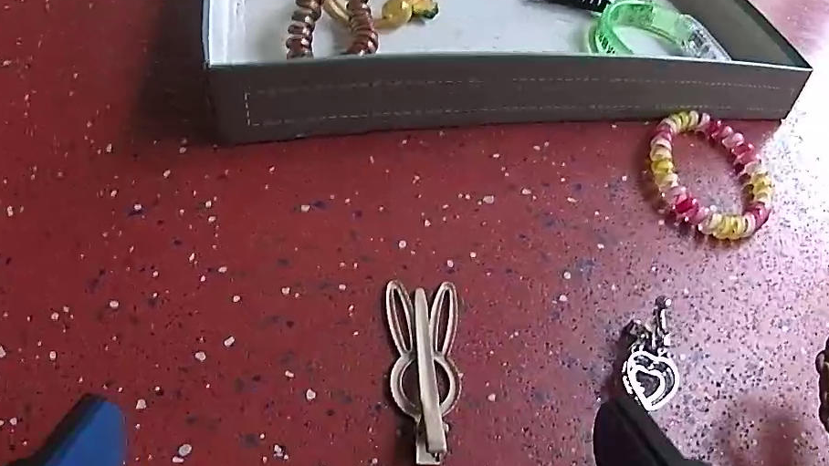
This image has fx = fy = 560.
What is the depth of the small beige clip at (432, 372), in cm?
15.6
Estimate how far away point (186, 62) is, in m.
0.237
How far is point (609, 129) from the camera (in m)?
0.219
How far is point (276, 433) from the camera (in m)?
0.142
